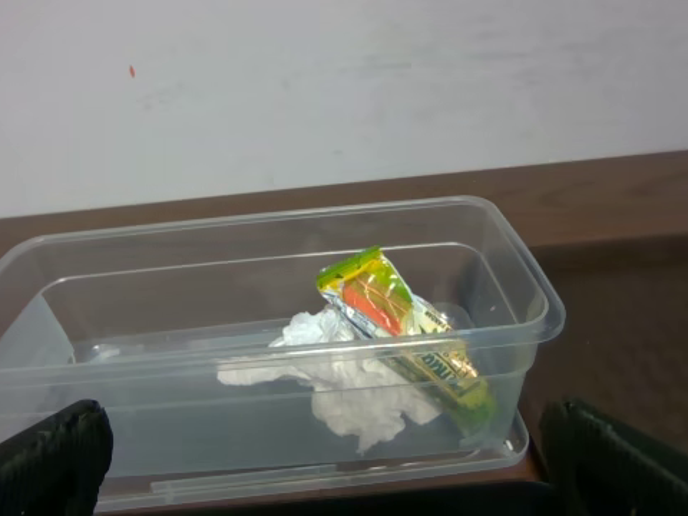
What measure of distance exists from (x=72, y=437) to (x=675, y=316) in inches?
15.88

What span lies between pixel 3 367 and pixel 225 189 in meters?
0.38

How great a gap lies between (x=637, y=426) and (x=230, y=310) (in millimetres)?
270

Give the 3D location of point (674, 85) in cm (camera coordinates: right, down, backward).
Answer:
(40.5, -21.2, -58.5)

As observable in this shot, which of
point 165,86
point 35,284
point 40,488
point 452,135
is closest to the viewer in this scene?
point 40,488

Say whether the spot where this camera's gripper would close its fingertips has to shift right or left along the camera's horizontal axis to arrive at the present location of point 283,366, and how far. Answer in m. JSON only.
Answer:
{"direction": "left", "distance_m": 0.022}

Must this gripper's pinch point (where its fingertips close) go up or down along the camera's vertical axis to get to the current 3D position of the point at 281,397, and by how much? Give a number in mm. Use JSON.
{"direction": "down", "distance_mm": 33}

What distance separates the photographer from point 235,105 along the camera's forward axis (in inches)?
22.01

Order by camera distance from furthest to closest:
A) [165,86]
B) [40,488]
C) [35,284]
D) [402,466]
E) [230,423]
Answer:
[165,86] > [35,284] > [402,466] > [230,423] > [40,488]

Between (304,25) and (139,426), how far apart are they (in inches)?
17.94

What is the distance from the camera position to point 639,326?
348 mm

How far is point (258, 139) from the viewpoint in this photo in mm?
582

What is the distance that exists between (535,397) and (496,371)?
0.10 meters

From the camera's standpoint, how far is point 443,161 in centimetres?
61.2

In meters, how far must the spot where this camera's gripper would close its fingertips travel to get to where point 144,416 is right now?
0.17

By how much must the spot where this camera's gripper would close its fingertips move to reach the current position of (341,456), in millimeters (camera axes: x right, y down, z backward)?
(4, 78, -166)

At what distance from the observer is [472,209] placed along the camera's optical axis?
0.30m

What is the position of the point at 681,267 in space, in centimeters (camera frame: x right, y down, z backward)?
(28.8, 0.8, -40.8)

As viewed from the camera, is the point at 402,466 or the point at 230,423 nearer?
the point at 230,423

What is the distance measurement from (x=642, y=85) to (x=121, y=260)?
62.2 centimetres

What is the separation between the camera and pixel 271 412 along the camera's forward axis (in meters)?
0.23

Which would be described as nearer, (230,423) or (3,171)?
(230,423)

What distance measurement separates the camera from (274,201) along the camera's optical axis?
1.922 feet

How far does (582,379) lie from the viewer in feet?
1.01

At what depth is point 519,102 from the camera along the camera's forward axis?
58.1 centimetres

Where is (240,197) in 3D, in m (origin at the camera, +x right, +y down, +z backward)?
(-0.137, -0.080, -0.606)

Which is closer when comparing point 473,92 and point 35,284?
point 35,284
